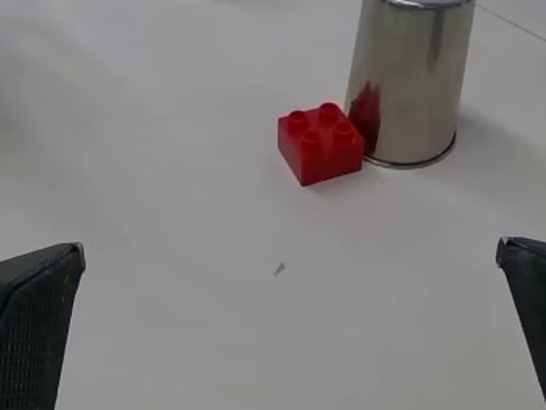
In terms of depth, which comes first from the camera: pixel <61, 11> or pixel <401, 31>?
pixel <401, 31>
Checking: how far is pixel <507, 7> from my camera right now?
approx. 39.3cm
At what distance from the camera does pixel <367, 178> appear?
approx. 28.5cm
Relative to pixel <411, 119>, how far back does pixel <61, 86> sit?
approx. 6.6cm
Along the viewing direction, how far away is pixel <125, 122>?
approx. 31.4cm
